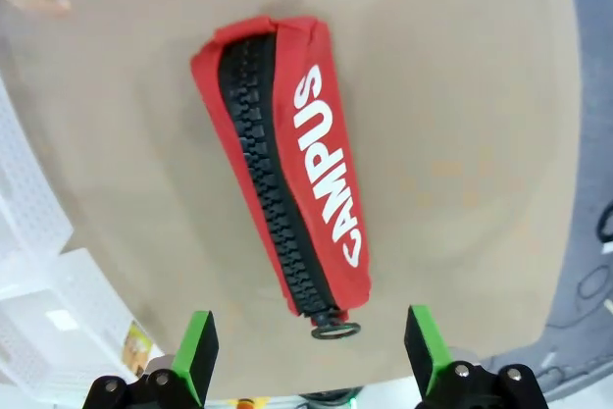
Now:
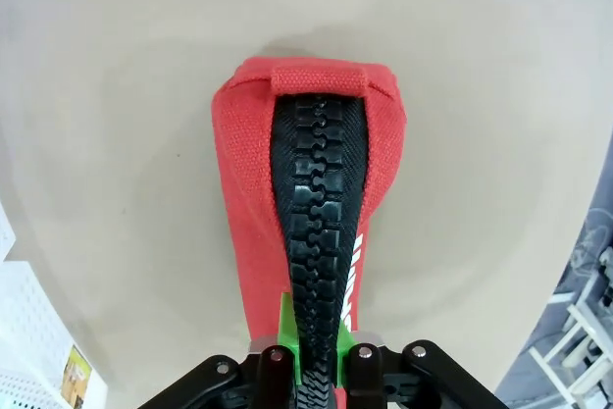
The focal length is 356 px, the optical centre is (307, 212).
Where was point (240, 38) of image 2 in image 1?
[212, 24]
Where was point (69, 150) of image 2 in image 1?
[104, 141]
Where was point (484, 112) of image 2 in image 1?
[432, 31]
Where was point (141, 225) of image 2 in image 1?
[171, 191]
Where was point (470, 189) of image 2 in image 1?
[444, 104]
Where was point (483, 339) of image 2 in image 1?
[514, 263]
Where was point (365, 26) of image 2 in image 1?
out of view
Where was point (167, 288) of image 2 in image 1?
[202, 246]
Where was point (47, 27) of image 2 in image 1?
[70, 52]
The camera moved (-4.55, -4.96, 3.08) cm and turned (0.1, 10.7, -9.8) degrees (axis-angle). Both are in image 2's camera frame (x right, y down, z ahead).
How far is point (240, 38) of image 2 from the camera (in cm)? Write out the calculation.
Same point in image 1: (212, 24)
Lens distortion: too large to triangulate
Depth by eye ≈ 17.1 cm
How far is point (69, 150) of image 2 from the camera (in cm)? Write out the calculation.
Same point in image 1: (104, 141)
Lens distortion: too large to triangulate
Depth by eye ≈ 19.4 cm
